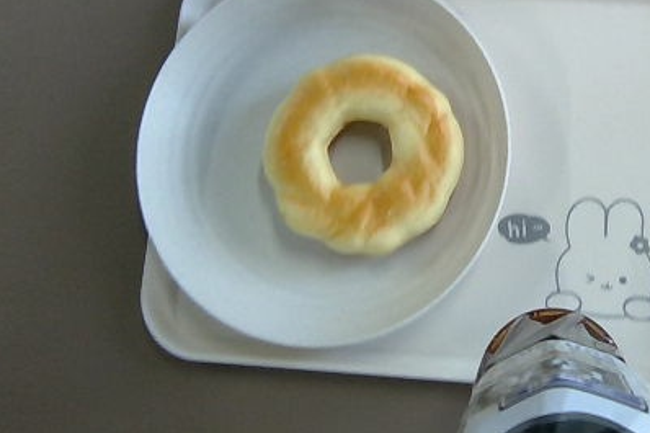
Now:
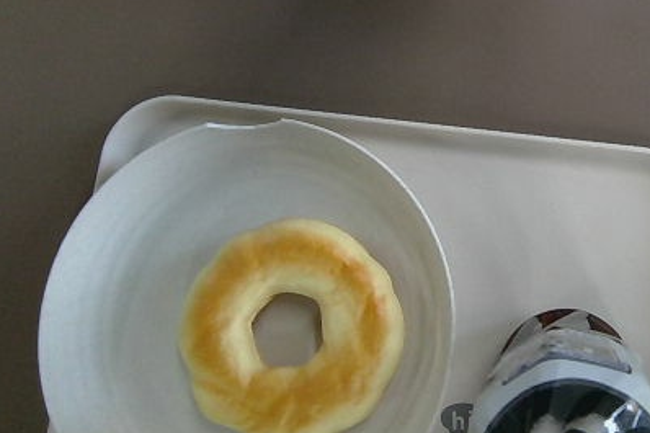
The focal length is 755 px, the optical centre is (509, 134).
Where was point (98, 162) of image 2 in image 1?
[177, 20]
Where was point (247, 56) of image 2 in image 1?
out of view
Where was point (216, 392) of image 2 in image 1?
[302, 203]
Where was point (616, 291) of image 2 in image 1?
[648, 108]
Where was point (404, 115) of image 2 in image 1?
out of view
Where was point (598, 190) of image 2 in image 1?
[627, 22]
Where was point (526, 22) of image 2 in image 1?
out of view
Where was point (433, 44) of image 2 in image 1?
out of view
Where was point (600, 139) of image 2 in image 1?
out of view
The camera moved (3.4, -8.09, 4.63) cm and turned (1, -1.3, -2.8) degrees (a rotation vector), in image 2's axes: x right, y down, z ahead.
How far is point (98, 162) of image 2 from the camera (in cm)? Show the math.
In image 1: (177, 20)
Lens distortion: small
Without the rotation = (177, 20) rotated by (-1, 1.3, 2.8) degrees = (204, 19)
Parallax in y = 19 - 162 = -143 px
Pixels from centre = 19 - 134 = -115 px
Depth = (focal length · move down - pixels from centre · move ahead) / parallax = (755 · (-8.09) - (-115) · 4.63) / (-143) = (-6107.95 - (-532.45)) / (-143) = -5575.5 / (-143) = 39.0 cm
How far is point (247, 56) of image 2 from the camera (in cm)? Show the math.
In image 1: out of view, so can't triangulate
Depth by eye ≈ 40.3 cm
